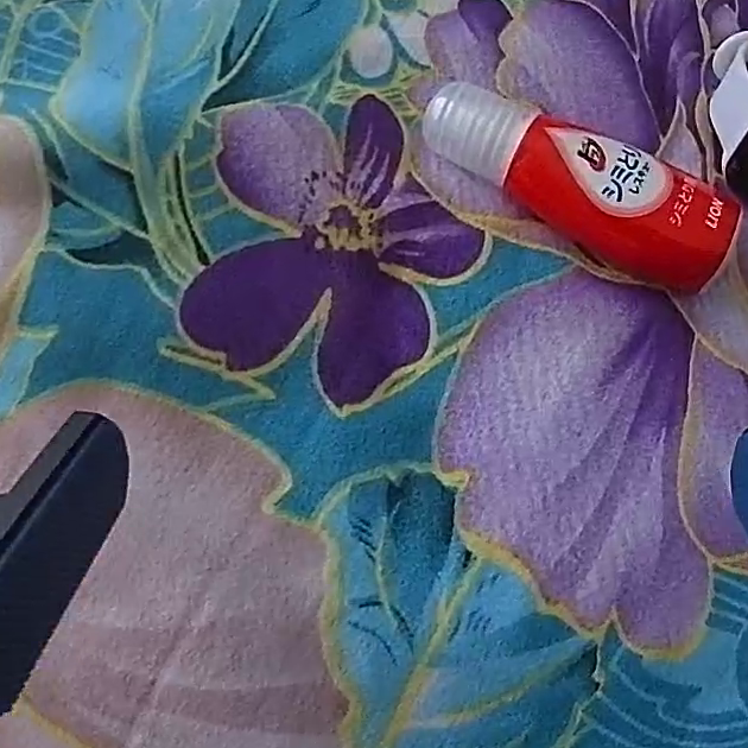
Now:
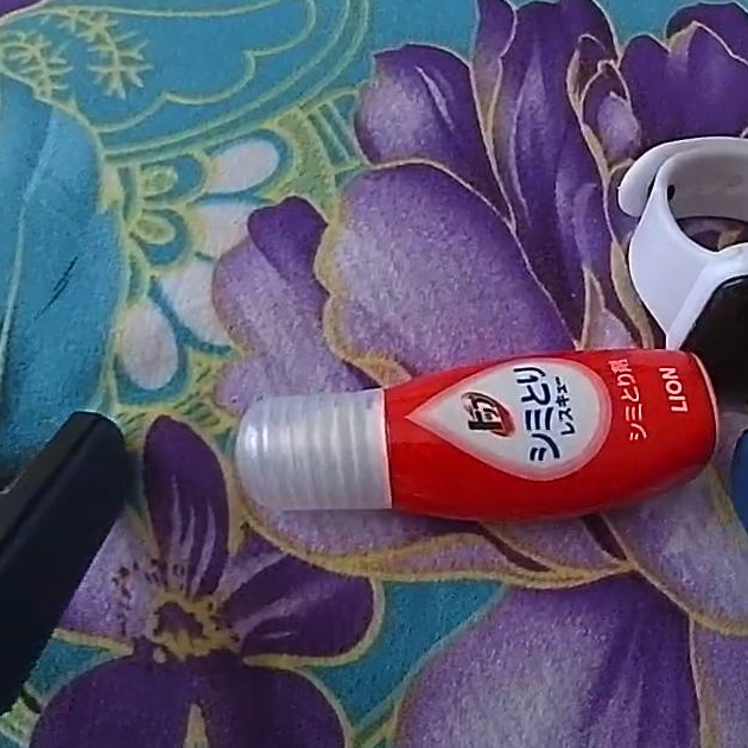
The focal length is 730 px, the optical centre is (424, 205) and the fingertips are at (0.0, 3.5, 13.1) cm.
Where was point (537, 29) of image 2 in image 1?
out of view
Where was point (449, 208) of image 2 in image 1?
[597, 34]
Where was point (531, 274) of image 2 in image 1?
[641, 88]
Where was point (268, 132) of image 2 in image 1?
out of view
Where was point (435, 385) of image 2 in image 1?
[562, 124]
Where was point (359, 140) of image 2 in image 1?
out of view
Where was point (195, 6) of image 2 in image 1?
out of view
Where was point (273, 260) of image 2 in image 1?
[471, 27]
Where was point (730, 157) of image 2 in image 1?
out of view
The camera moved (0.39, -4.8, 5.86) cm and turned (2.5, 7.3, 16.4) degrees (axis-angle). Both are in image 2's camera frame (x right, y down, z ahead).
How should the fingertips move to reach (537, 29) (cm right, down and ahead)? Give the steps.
Match in image 1: out of view, so can't triangulate
Estimated depth ≈ 17.6 cm
Right of the camera ≈ 2.8 cm
Down from the camera ≈ -4.4 cm
Offset = (right, down, depth) - fingertips = (2.8, -4.4, 17.6) - (0.0, 3.5, 13.1) = (2.8, -7.9, 4.5) cm
Between the fingers? no
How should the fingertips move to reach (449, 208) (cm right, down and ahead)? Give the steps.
Match in image 1: (597, 34)
Lens distortion: small
Corrected for the turn = (597, 34) rotated by (-2.5, -7.3, -16.4) degrees = (452, 42)
Disparity in y = 42 - 208 = -166 px
Pixels from centre = 42 - 205 = -163 px
Depth = (focal length × move down - pixels from centre × move ahead) / disparity = (730 × (-4.8) - (-163) × 5.86) / (-166) = (-3504 - (-955.18)) / (-166) = -2548.82 / (-166) = 15.4 cm
Right of the camera = (x - centre x) × depth / focal length = (449 - 424) × 15.4 / 730 = 0.5 cm
Down from the camera = (y - centre y) × depth / focal length = (208 - 205) × 15.4 / 730 = 0.1 cm
Offset = (right, down, depth) - fingertips = (0.5, 0.1, 15.4) - (0.0, 3.5, 13.1) = (0.5, -3.4, 2.3) cm
Between the fingers? no
